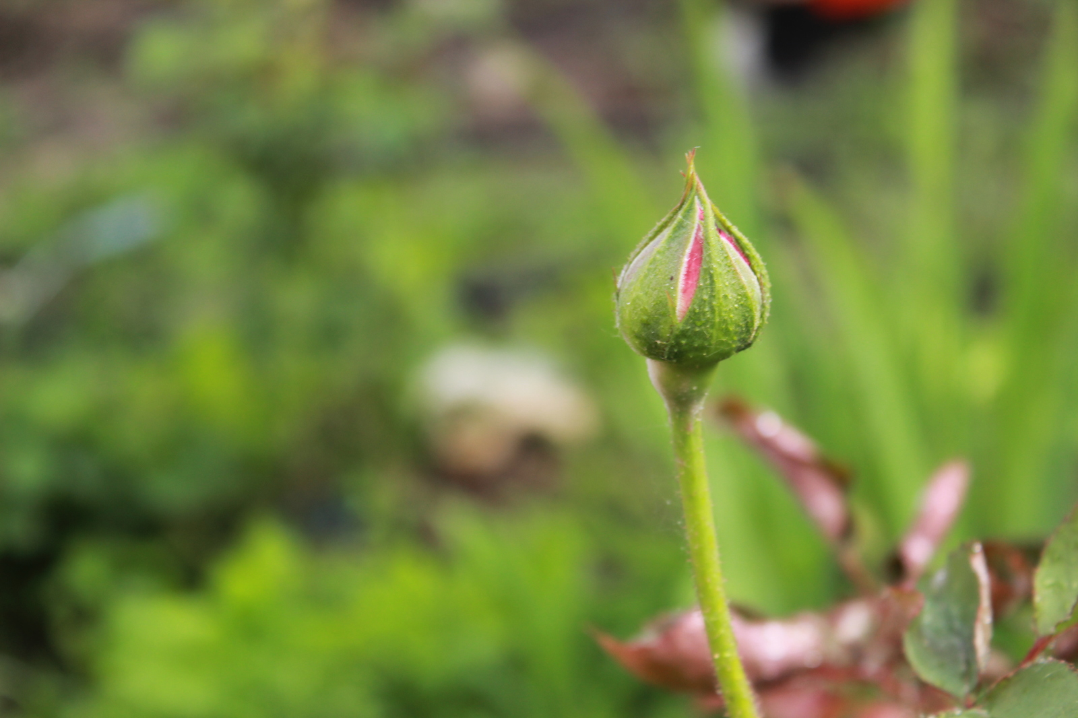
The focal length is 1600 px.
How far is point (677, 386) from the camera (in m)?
0.175
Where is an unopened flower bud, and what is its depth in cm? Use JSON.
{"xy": [692, 287], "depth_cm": 17.4}
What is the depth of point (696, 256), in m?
0.176
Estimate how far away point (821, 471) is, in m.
0.274
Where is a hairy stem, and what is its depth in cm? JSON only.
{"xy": [703, 525], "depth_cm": 17.4}
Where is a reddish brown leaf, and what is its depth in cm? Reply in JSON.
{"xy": [771, 642], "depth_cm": 24.8}
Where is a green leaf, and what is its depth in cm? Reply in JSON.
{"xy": [953, 623], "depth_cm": 21.2}
